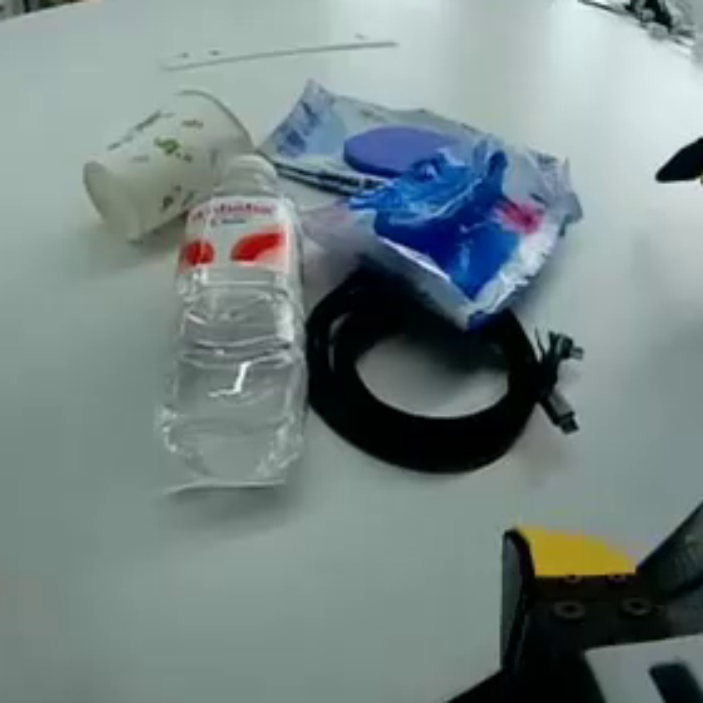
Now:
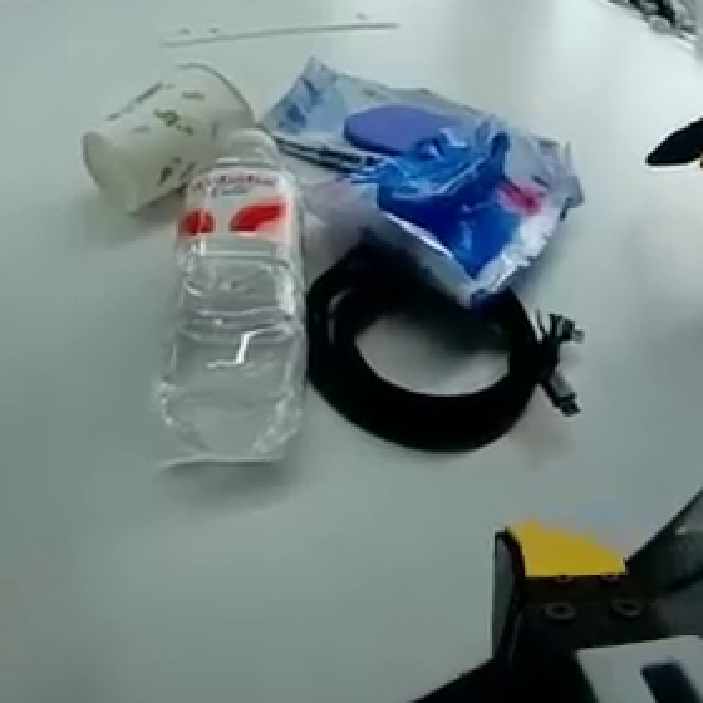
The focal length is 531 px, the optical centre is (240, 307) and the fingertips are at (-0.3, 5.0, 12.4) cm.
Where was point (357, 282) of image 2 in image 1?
[357, 306]
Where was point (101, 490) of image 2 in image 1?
[106, 515]
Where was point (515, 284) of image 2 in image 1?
[514, 304]
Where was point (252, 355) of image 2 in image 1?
[251, 383]
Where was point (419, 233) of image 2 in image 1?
[416, 257]
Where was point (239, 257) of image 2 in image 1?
[239, 286]
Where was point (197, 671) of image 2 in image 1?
[200, 691]
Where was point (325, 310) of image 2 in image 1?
[325, 335]
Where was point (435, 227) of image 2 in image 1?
[432, 250]
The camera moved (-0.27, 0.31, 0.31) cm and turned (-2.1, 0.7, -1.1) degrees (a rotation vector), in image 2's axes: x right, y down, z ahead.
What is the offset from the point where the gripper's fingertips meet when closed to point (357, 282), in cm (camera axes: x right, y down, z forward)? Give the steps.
Match in image 1: (357, 306)
Lens distortion: small
Corrected for the turn = (357, 306) rotated by (2.1, -0.7, 1.1) degrees = (350, 289)
Disparity in x = 350 - 357 = -7 px, too small to triangulate
Depth by eye ≈ 24.6 cm
Right of the camera = (x - centre x) * depth / focal length = (357 - 240) * 24.6 / 531 = 5.4 cm
Down from the camera = (y - centre y) * depth / focal length = (282 - 307) * 24.6 / 531 = -1.2 cm
From the fingertips = (right, down, depth) - fingertips = (5.4, -1.2, 24.6) - (-0.3, 5.0, 12.4) = (5.7, -6.2, 12.2) cm
Between the fingers? no
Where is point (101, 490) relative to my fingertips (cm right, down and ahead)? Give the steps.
Match in image 1: (106, 515)
Lens distortion: too large to triangulate
Depth by eye ≈ 18.4 cm
Right of the camera ≈ -5.2 cm
Down from the camera ≈ 6.8 cm
From the fingertips = (right, down, depth) - fingertips = (-5.2, 6.8, 18.4) - (-0.3, 5.0, 12.4) = (-4.9, 1.8, 6.0) cm
Between the fingers? no
